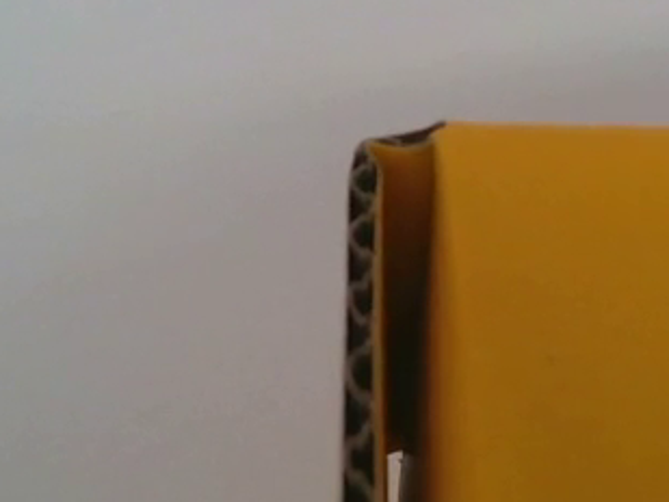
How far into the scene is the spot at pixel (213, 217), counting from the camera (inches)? 6.1 inches
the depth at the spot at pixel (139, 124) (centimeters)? 16.5 centimeters
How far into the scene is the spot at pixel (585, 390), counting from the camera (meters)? 0.065 meters
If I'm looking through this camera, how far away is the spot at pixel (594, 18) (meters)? 0.177 meters
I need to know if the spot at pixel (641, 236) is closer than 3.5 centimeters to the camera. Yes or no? No
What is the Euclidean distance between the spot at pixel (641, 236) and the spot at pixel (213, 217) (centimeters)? 9.5 centimeters
